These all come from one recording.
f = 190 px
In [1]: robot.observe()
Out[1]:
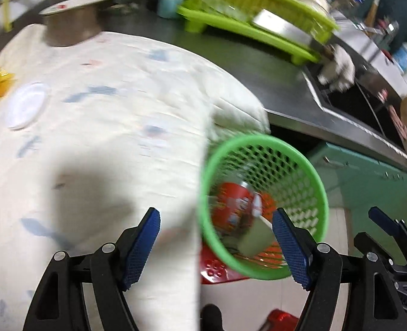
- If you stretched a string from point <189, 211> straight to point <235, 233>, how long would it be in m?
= 0.253
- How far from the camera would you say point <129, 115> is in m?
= 0.221
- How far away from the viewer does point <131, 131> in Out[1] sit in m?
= 0.212
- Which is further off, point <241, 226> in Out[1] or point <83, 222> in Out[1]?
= point <241, 226> in Out[1]
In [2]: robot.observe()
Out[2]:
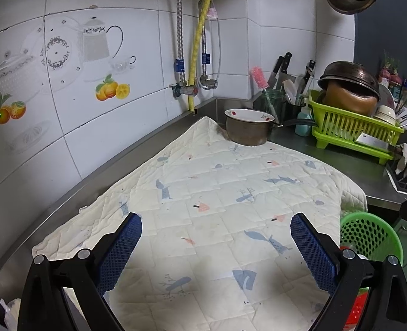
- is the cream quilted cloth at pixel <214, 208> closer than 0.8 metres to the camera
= yep
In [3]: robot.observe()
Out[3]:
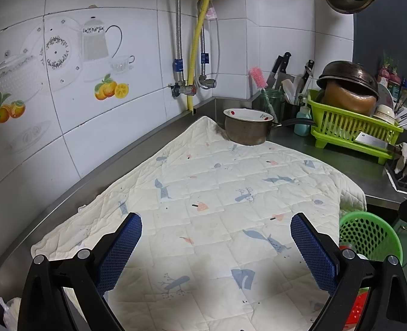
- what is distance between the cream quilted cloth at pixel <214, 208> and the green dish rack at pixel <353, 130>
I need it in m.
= 0.561
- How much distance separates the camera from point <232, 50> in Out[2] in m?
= 0.639
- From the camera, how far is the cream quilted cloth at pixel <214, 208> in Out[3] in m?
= 0.411
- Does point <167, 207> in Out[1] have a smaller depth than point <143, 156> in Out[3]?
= yep
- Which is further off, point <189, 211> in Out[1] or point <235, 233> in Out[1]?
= point <235, 233> in Out[1]
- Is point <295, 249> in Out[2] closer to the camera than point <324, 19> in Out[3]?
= yep
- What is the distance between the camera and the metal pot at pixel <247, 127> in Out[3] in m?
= 0.592
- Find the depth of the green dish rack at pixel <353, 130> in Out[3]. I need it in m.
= 0.497
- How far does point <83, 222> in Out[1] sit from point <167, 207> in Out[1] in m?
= 0.095
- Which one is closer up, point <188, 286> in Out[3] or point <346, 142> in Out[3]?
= point <188, 286> in Out[3]
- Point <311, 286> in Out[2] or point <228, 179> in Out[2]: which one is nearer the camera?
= point <311, 286> in Out[2]
